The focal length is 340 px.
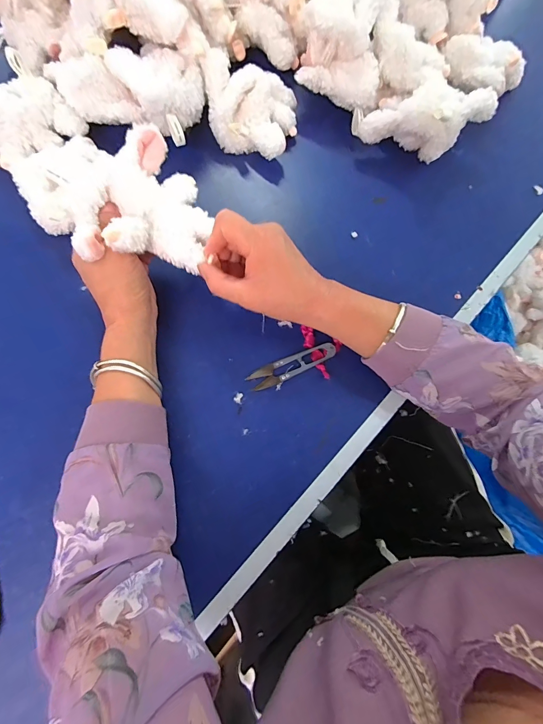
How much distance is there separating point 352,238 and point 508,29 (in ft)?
1.52

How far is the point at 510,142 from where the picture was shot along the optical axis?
1.513 ft

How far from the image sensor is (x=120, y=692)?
19.1 cm

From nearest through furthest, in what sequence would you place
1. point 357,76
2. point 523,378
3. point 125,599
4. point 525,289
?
point 125,599, point 523,378, point 357,76, point 525,289

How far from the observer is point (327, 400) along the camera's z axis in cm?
37.4

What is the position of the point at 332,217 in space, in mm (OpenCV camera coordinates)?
(76, -182, 419)

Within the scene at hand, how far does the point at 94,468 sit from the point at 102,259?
18.7cm

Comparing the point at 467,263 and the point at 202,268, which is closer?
the point at 202,268

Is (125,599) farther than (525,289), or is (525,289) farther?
(525,289)

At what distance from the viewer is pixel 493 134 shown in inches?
18.01

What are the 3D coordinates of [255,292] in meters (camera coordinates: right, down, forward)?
(-0.015, -0.064, 0.306)

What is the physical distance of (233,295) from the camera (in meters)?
0.31

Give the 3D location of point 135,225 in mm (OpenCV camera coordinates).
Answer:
(-121, -122, 301)

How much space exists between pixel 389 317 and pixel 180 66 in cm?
36.3

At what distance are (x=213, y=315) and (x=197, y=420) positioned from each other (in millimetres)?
120

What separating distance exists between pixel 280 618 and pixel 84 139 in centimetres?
63.5

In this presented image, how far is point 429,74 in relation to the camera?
0.41 meters

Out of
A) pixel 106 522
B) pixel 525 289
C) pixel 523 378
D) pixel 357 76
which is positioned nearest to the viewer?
pixel 106 522

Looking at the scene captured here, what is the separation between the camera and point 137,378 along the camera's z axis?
12.61 inches

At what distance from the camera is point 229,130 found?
41.8cm

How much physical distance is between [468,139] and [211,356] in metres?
0.44

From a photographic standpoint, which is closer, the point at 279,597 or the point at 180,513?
the point at 180,513

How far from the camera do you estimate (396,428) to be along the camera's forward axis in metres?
0.46
